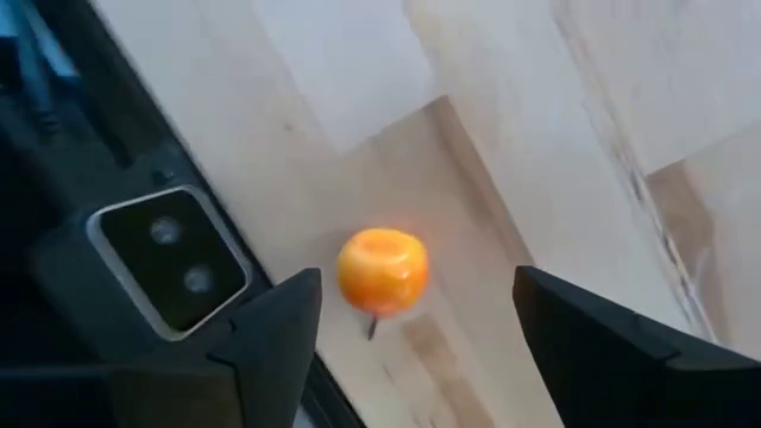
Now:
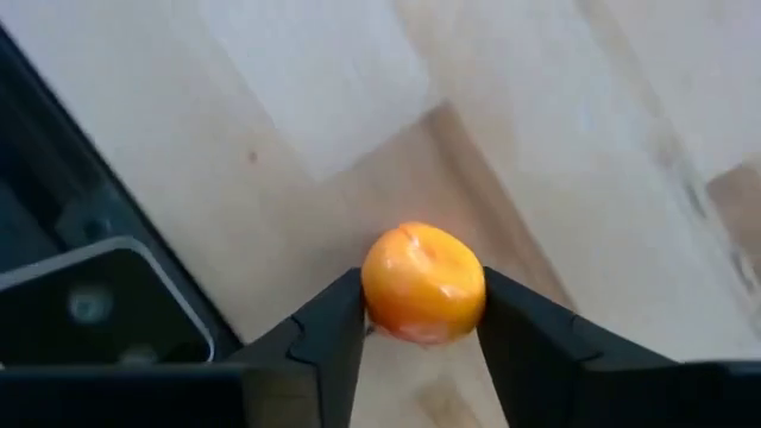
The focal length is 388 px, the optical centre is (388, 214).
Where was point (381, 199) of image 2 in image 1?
[388, 169]
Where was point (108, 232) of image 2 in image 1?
[172, 182]
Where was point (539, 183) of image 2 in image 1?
[514, 165]
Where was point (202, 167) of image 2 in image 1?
[247, 134]
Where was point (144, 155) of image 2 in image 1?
[200, 121]
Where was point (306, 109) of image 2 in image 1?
[333, 93]
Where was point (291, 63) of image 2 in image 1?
[324, 55]
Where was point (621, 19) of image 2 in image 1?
[589, 38]
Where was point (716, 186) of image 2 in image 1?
[653, 179]
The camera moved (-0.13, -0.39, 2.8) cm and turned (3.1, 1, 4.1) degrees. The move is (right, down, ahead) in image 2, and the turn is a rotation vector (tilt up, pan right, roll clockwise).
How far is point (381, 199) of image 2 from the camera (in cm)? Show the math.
Same point in image 1: (388, 169)
Lens distortion: small
Without the rotation = (388, 169) rotated by (-3.1, -1, -4.1) degrees = (379, 190)
Parallax in y = 190 - 199 = -9 px, too small to triangulate
Estimated depth ≈ 10.9 cm
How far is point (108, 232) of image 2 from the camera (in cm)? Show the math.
Same point in image 1: (172, 182)
Lens distortion: small
Without the rotation = (172, 182) rotated by (-3.1, -1, -4.1) degrees = (162, 219)
Parallax in x = 162 - 108 = 54 px
Pixels from centre = 162 - 388 = -226 px
Depth = (focal length × move right - pixels from centre × move ahead) / parallax = (388 × (-0.13) - (-226) × 2.8) / 54 = (-50.44 - (-632.8)) / 54 = 582.36 / 54 = 10.8 cm
